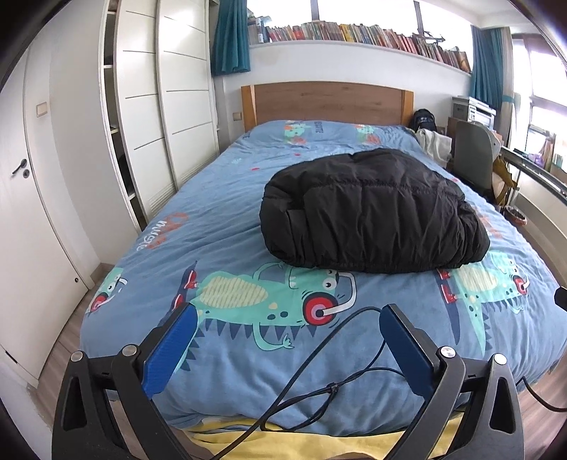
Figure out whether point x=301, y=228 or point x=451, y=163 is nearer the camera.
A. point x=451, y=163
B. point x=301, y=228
B. point x=301, y=228
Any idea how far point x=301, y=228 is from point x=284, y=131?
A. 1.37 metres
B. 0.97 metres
A. 1.37 metres
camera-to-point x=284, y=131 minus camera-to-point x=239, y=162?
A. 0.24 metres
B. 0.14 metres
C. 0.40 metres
C. 0.40 metres
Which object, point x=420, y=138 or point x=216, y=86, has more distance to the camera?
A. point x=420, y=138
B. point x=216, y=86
B. point x=216, y=86
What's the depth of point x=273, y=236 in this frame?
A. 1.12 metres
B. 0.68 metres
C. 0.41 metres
C. 0.41 metres
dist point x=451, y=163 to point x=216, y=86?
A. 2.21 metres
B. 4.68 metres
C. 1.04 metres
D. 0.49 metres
A. 2.21 metres
